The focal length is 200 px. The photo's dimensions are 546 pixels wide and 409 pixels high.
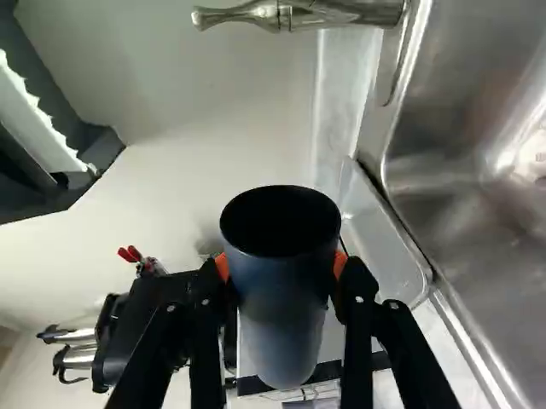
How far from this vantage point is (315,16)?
250 mm

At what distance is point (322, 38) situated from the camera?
0.350 metres

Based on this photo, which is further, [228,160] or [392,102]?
[228,160]

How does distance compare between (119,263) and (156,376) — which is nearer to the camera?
(156,376)

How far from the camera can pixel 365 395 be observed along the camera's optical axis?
0.259ft

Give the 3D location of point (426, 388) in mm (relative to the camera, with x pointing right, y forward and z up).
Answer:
(59, 80, -71)

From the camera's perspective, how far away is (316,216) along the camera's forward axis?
0.481 ft

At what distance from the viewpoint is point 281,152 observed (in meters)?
0.515

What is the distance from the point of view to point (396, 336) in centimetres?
10.6

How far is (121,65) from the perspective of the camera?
0.354 metres

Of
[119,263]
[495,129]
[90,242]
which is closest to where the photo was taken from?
[495,129]

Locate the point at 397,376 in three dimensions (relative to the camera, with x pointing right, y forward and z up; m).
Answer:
(0.059, 0.101, -0.083)

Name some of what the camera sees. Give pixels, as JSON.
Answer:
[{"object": "dark cup", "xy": [286, 311]}]

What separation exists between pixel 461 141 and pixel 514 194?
12.2 centimetres

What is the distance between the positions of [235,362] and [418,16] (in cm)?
65.2

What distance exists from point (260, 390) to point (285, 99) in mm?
565

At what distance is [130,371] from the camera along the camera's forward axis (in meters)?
0.087

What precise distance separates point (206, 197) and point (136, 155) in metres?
0.191
